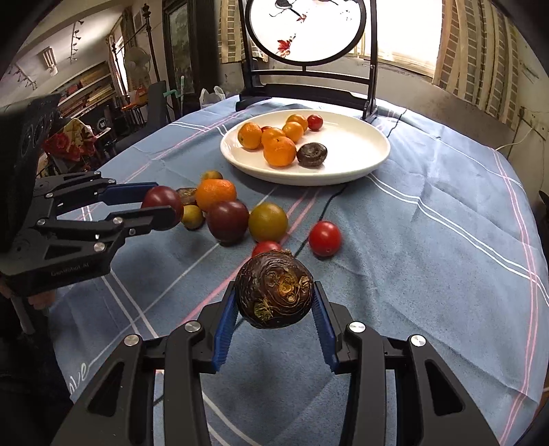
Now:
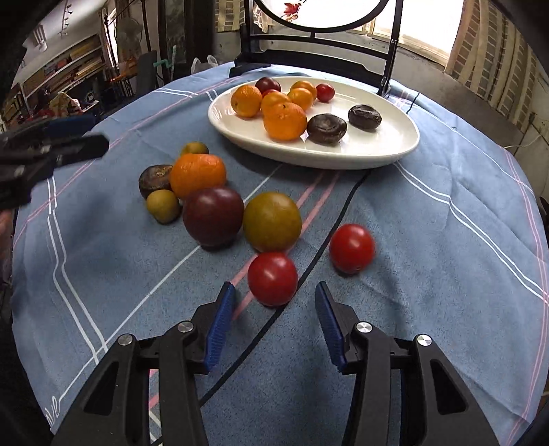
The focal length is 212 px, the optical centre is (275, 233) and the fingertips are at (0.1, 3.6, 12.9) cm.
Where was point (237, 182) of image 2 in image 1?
[245, 199]
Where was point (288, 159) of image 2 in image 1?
[282, 180]
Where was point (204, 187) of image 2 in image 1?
[221, 202]
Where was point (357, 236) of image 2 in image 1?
[327, 229]
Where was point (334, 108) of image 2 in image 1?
[322, 135]
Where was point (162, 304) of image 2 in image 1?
[190, 284]
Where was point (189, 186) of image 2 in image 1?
[210, 201]
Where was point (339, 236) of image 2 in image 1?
[314, 230]
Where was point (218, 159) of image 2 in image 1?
[230, 182]
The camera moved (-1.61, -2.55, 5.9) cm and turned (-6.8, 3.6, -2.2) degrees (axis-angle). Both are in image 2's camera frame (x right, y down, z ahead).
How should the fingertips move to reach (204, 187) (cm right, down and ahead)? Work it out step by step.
In image 1: (221, 202)
Lens distortion: too large to triangulate
Depth by eye ≈ 14.1 cm
Right of the camera ≈ -5.0 cm
Down from the camera ≈ -3.3 cm
Offset = (right, down, depth) - fingertips = (-5.0, -3.3, 14.1) - (0.1, 3.6, 12.9) = (-5.1, -6.9, 1.2) cm
Between the fingers? no
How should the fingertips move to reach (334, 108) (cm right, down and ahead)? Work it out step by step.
In image 1: (322, 135)
Lens distortion: too large to triangulate
Depth by eye ≈ 26.2 cm
Right of the camera ≈ 8.5 cm
Down from the camera ≈ -18.3 cm
Offset = (right, down, depth) - fingertips = (8.5, -18.3, 26.2) - (0.1, 3.6, 12.9) = (8.4, -21.9, 13.3) cm
Between the fingers? no
